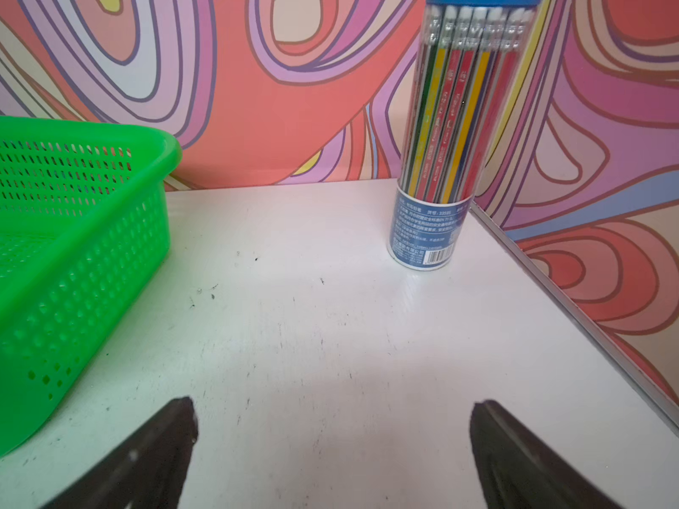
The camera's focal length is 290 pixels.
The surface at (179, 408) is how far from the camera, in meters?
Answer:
I'd say 0.086 meters.
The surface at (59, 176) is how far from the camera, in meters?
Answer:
I'd say 0.284 meters.
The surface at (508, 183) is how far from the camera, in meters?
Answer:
I'd say 0.390 meters.
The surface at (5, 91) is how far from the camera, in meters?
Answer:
I'd say 0.321 meters.
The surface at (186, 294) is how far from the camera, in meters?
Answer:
I'd say 0.250 meters.
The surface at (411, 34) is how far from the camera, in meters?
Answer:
I'd say 0.366 meters.
